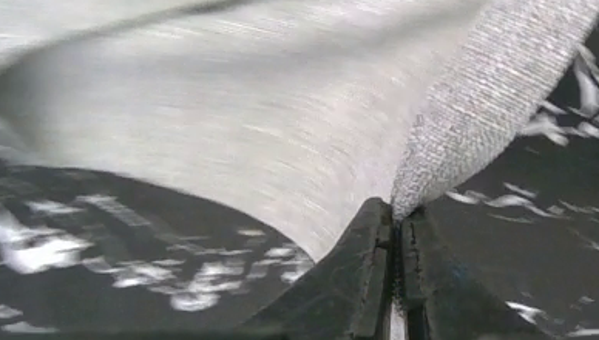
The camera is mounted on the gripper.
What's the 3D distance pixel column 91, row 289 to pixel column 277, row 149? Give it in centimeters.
12.2
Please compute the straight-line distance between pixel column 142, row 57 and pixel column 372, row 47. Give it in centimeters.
9.5
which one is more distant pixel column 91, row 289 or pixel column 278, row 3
pixel column 91, row 289
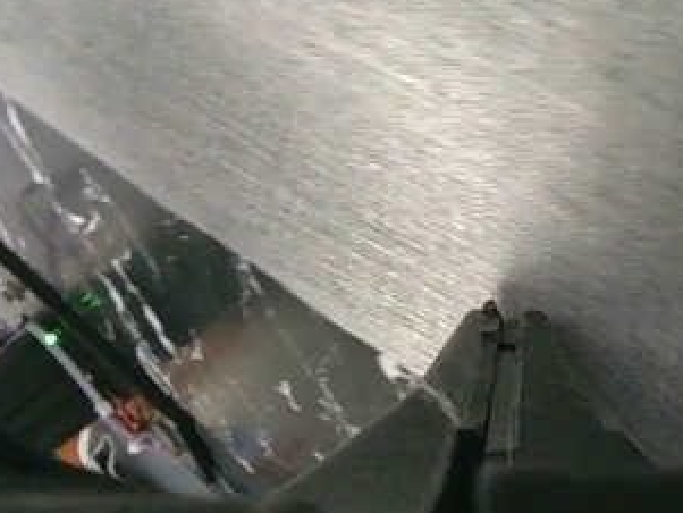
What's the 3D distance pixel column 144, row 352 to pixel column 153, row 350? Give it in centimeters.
2.9
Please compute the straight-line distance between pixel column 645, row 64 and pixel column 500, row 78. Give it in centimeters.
2.4
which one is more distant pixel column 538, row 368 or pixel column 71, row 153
pixel column 71, row 153
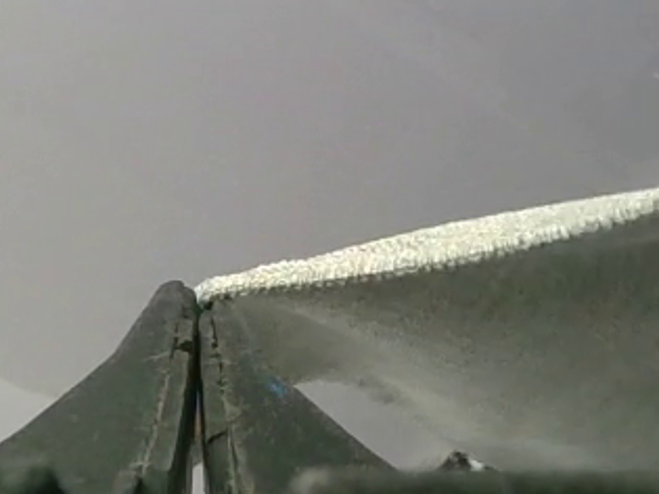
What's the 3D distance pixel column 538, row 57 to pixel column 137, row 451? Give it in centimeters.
64.7
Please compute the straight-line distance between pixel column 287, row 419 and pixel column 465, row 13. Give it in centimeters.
59.4
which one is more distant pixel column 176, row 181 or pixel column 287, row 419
pixel column 176, row 181
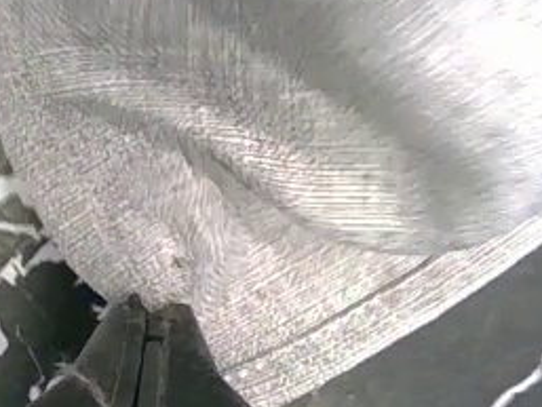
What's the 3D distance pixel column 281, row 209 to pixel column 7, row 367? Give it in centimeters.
6.0
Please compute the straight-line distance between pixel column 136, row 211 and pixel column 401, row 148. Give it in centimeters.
4.7
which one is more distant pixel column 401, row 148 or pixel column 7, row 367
pixel column 7, row 367
